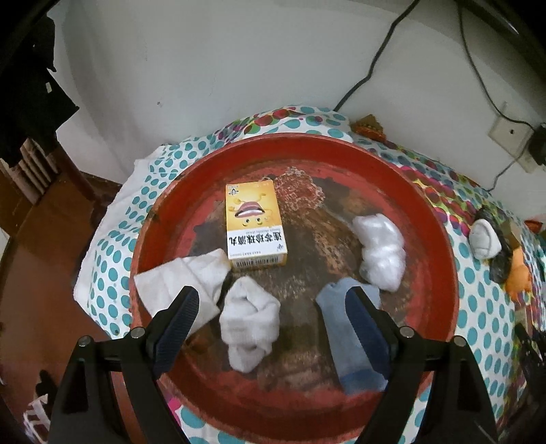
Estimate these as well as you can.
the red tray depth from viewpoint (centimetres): 25.8
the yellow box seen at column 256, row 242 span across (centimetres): 5.0
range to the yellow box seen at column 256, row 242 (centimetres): 18.0
